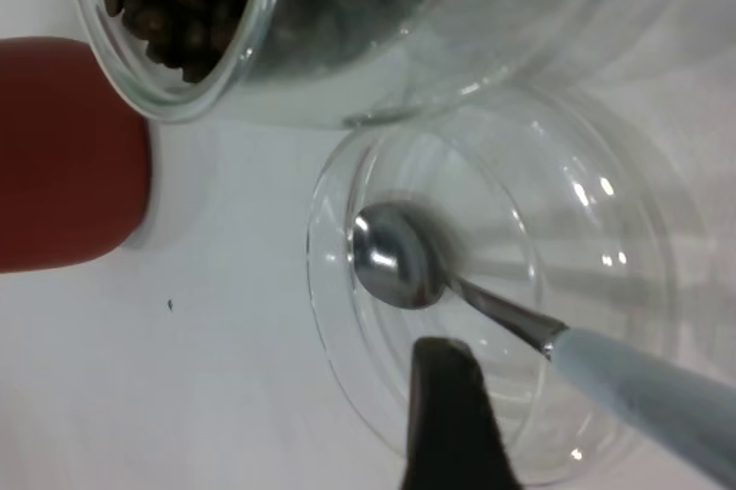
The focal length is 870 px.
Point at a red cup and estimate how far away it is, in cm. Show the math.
Pixel: (13, 153)
Opposite edges: (0, 40), (24, 270)
Apparent span = √((24 − 0)² + (270 − 40)²) = 231 px
Real span ≈ 8.9 cm
Depth = focal length × real span ÷ apparent span = 870 × 8.9 ÷ 231 = 33.5 cm
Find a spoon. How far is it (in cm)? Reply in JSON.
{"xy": [403, 255], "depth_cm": 21.2}
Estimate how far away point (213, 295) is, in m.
0.312
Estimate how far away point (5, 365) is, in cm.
58.8
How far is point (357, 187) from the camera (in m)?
0.233
